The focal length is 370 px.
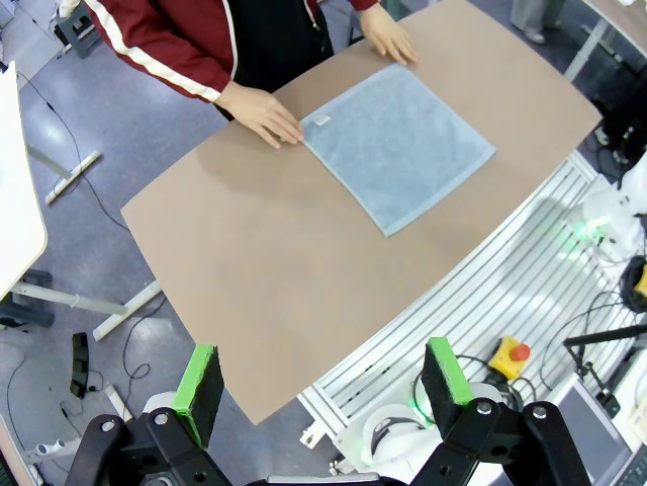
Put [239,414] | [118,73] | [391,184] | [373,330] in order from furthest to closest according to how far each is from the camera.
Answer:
[118,73] > [239,414] > [391,184] > [373,330]

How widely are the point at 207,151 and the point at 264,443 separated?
50.27 inches

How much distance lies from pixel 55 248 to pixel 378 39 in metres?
2.10

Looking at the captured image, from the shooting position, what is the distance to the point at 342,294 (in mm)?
722

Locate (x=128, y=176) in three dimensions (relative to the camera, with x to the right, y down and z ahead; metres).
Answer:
(-1.107, -0.424, 1.884)

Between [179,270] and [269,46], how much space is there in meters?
0.57

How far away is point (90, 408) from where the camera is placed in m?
1.56

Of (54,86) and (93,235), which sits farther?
(54,86)

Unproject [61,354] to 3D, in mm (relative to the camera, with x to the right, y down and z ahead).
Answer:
(-1473, 591, 1649)

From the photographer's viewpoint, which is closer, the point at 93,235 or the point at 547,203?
the point at 547,203

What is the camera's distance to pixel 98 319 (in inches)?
66.21

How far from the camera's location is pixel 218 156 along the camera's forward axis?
0.83 m

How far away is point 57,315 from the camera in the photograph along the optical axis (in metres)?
1.71

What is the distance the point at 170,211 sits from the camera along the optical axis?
803 millimetres

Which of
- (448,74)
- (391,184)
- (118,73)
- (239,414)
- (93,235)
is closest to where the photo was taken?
(391,184)

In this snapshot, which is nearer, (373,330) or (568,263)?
(373,330)

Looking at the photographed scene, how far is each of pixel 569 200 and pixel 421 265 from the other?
1.804ft

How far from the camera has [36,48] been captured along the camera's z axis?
7.171 feet

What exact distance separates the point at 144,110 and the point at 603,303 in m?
2.46

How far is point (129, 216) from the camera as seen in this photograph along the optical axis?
811 mm

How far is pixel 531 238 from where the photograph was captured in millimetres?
852

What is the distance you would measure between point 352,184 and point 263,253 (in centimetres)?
24.0

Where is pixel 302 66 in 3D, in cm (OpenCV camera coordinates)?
(-5.1, -50.4, 92.0)
